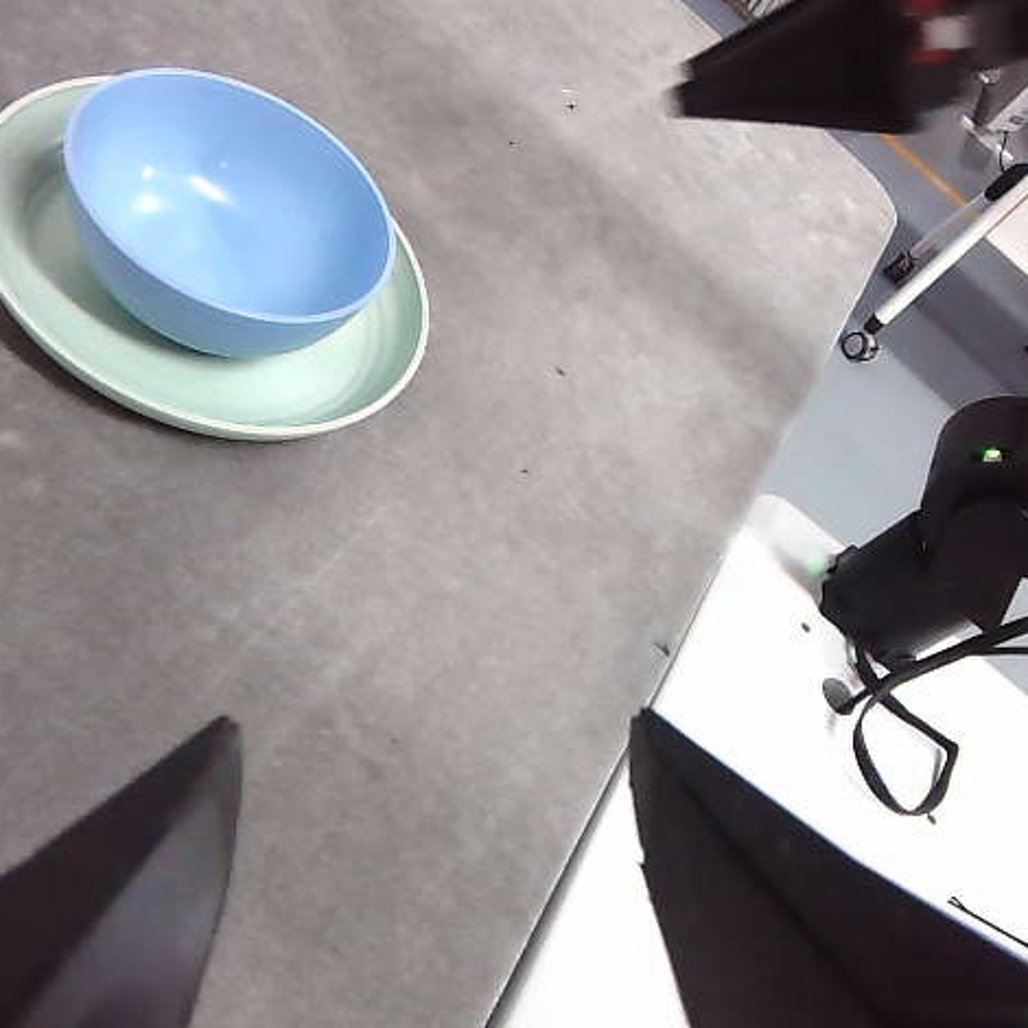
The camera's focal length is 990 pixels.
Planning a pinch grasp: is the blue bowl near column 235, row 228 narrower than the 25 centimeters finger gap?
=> yes
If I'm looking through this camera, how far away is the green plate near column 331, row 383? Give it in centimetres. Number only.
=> 45
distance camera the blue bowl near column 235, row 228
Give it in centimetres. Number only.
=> 47
